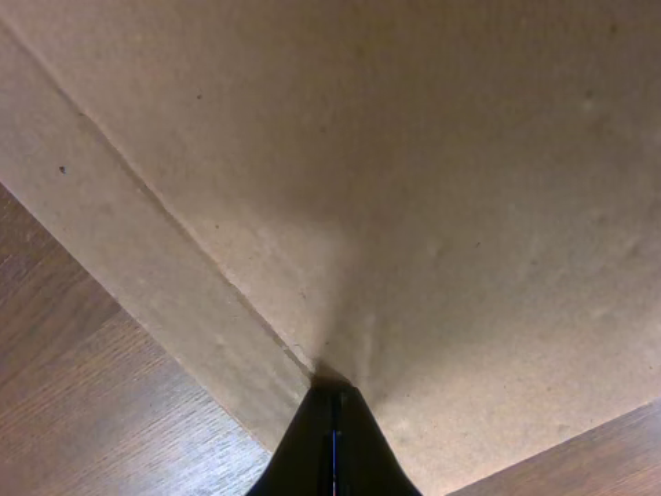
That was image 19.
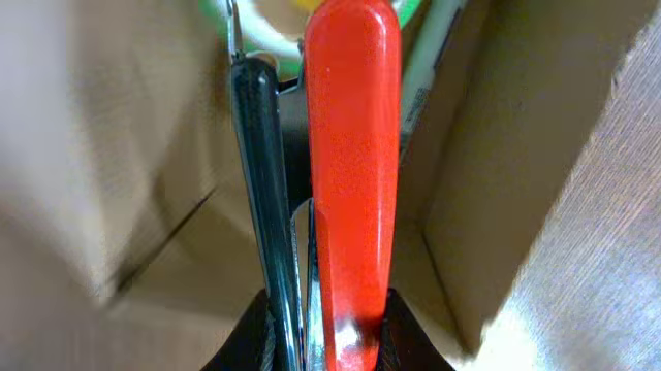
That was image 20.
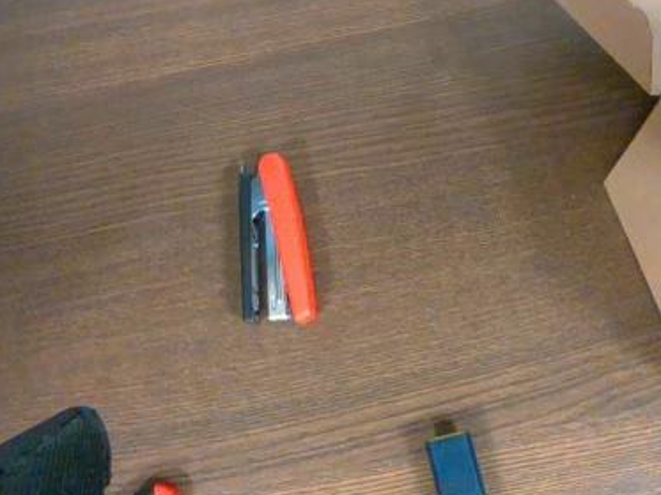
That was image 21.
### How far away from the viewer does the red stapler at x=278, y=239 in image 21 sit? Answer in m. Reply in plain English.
I'd say 0.343 m.

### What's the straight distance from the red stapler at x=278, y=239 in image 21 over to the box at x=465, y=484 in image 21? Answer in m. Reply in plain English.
Straight line: 0.169 m.

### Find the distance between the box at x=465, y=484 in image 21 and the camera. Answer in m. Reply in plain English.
It's about 0.292 m away.

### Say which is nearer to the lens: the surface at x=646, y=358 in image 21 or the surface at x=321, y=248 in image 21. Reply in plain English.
That's the surface at x=646, y=358 in image 21.

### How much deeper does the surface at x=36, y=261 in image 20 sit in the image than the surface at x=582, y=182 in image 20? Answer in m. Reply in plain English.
0.059 m behind.

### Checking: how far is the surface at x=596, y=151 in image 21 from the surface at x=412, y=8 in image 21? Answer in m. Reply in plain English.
0.162 m or so.

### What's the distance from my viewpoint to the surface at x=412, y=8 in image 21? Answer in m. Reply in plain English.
The camera is 0.394 m from the surface at x=412, y=8 in image 21.

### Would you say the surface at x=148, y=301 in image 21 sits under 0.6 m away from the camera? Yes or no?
yes

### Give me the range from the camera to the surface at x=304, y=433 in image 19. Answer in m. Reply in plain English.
It's about 0.071 m away.

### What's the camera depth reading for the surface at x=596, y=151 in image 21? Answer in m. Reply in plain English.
Roughly 0.342 m from the viewpoint.

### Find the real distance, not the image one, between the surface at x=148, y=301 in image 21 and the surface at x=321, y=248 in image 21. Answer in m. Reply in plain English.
The distance is about 0.113 m.

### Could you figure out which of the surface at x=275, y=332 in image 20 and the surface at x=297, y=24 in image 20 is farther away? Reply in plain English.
That's the surface at x=297, y=24 in image 20.

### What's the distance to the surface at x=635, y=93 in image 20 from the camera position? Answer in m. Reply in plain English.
It's 0.173 m away.

